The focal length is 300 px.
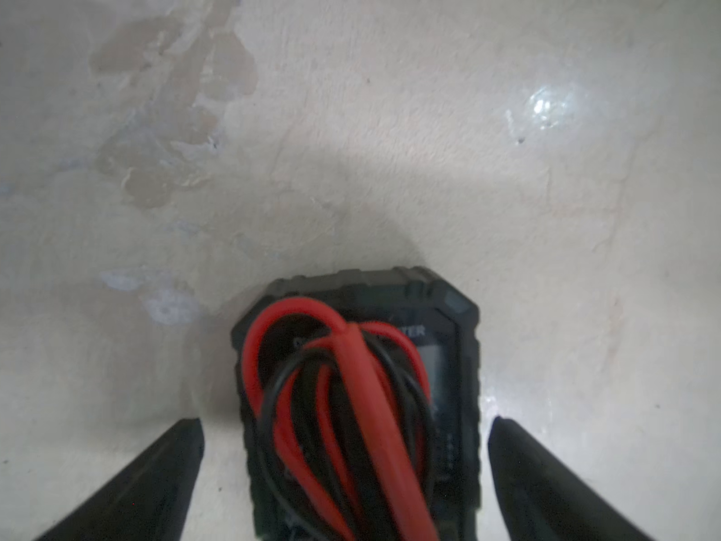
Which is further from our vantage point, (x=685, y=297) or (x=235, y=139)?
(x=685, y=297)

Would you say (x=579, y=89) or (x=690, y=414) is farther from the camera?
(x=690, y=414)

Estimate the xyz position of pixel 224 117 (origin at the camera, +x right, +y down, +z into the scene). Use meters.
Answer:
(-0.041, -0.043, 0.089)

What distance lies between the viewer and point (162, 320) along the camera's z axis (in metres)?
0.10

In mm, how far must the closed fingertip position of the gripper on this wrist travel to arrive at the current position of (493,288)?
66

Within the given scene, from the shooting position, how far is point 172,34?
0.08 meters

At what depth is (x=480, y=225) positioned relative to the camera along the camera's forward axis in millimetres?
103

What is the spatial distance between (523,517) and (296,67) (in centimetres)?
13.5

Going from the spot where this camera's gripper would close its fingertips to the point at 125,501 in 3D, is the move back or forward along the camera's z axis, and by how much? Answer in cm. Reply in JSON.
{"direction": "back", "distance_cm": 3.4}

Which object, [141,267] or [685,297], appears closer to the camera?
[141,267]

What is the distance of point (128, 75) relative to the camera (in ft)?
0.28

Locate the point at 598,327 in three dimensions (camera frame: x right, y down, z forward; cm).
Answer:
(8.6, 1.9, 11.3)

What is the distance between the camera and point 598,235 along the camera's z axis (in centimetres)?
10.8

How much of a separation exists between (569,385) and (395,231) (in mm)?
85

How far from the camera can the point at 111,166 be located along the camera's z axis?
87 millimetres

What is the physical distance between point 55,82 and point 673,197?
200mm

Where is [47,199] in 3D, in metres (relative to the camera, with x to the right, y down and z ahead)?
(-0.095, -0.020, 0.087)

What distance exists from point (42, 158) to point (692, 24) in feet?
0.68

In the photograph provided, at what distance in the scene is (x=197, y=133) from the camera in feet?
0.29

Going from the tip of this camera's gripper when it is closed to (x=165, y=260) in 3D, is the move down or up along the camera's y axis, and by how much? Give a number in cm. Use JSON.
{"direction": "up", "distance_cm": 5.1}

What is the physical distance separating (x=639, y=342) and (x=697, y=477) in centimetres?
6.2

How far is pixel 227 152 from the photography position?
9.1 centimetres

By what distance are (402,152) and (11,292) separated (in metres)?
0.13

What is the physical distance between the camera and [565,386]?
0.12 m

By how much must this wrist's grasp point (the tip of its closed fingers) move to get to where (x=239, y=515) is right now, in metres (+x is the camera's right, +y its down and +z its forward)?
(-0.040, 0.035, 0.013)
